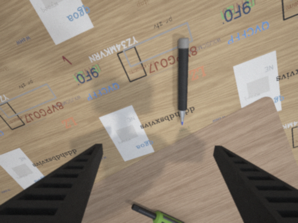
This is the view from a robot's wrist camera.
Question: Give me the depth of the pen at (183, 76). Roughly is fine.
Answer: about 8 inches

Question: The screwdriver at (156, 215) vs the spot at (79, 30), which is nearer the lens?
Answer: the spot at (79, 30)

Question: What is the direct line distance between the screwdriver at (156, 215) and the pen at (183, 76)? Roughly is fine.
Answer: about 9 inches

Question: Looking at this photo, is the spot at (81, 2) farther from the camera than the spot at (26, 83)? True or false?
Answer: false

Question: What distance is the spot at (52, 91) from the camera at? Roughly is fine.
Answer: about 8 inches

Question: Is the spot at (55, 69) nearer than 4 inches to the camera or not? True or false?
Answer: false

